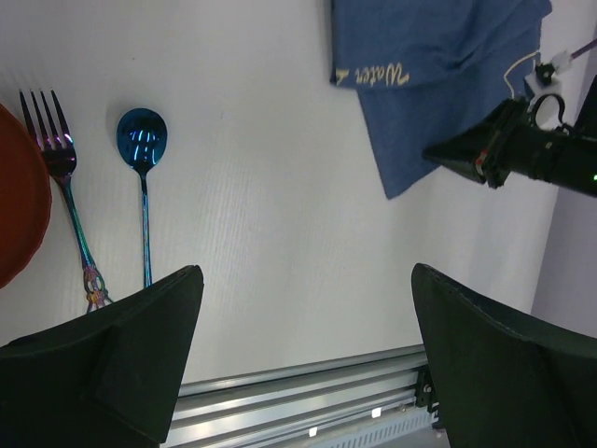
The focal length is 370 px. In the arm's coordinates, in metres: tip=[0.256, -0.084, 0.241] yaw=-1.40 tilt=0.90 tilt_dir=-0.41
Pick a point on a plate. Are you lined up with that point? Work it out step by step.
Plate: pixel (25, 196)
Where the gripper would land if it went straight down: (169, 214)
Error right in the picture ≈ -0.105 m
Error up in the picture ≈ 0.022 m
Picture right, in the arm's axes = (cos(yaw), sin(yaw)) = (cos(-1.40), sin(-1.40)) = (0.170, -0.985)
Picture up, in the arm's axes = (-sin(yaw), cos(yaw)) = (0.985, 0.170)
Move = error right × picture right + error up × picture up = -0.105 × (0.170, -0.985) + 0.022 × (0.985, 0.170) = (0.004, 0.107) m
New position = tip + move = (0.256, -0.084) + (0.004, 0.107) = (0.260, 0.023) m
Length of the move = √(0.004² + 0.107²) = 0.107 m
Lined up (within 0.02 m)? 0.107 ≥ 0.02, so no
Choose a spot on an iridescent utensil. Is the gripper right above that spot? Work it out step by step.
Iridescent utensil: pixel (142, 133)
Where the gripper would land if it went straight down: (169, 214)
Error right in the picture ≈ -0.023 m
Error up in the picture ≈ 0.070 m
Picture right, in the arm's axes = (cos(yaw), sin(yaw)) = (cos(-1.40), sin(-1.40)) = (0.170, -0.985)
Picture up, in the arm's axes = (-sin(yaw), cos(yaw)) = (0.985, 0.170)
Move = error right × picture right + error up × picture up = -0.023 × (0.170, -0.985) + 0.070 × (0.985, 0.170) = (0.065, 0.035) m
New position = tip + move = (0.256, -0.084) + (0.065, 0.035) = (0.321, -0.049) m
Length of the move = √(0.065² + 0.035²) = 0.074 m
Lined up (within 0.02 m)? 0.074 ≥ 0.02, so no
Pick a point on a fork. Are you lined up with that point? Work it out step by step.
Fork: pixel (57, 147)
Where the gripper would land if it went straight down: (169, 214)
Error right in the picture ≈ -0.082 m
Error up in the picture ≈ 0.059 m
Picture right, in the arm's axes = (cos(yaw), sin(yaw)) = (cos(-1.40), sin(-1.40)) = (0.170, -0.985)
Picture up, in the arm's axes = (-sin(yaw), cos(yaw)) = (0.985, 0.170)
Move = error right × picture right + error up × picture up = -0.082 × (0.170, -0.985) + 0.059 × (0.985, 0.170) = (0.044, 0.091) m
New position = tip + move = (0.256, -0.084) + (0.044, 0.091) = (0.300, 0.007) m
Length of the move = √(0.044² + 0.091²) = 0.101 m
Lined up (within 0.02 m)? 0.101 ≥ 0.02, so no
